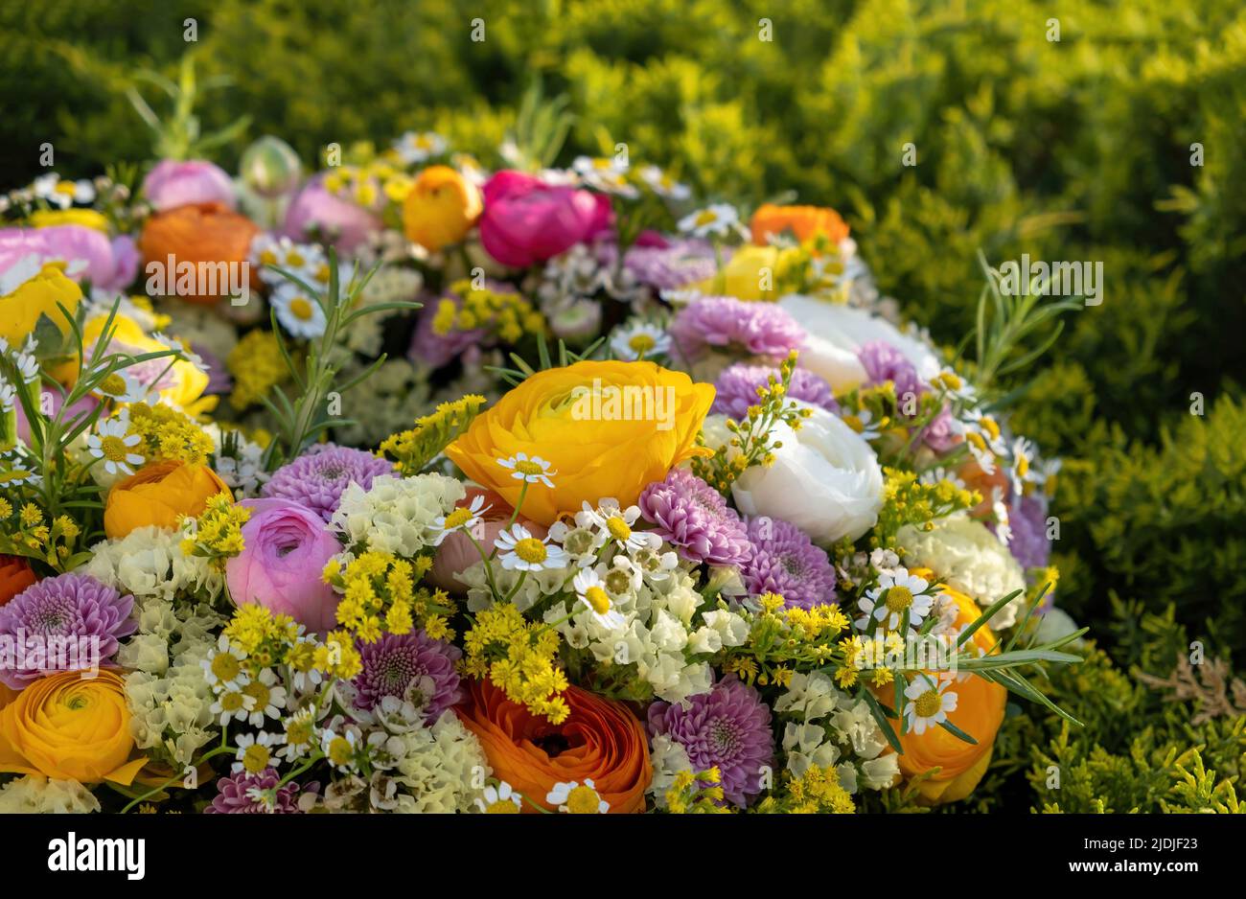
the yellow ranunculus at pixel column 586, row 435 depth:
46.0 cm
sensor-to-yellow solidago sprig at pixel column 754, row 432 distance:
50.0 cm
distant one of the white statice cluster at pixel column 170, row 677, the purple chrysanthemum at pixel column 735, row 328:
the purple chrysanthemum
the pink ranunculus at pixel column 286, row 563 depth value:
45.5 cm
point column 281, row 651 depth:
44.5 cm
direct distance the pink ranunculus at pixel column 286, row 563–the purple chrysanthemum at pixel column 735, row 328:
18.4 cm
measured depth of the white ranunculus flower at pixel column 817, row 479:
49.5 cm
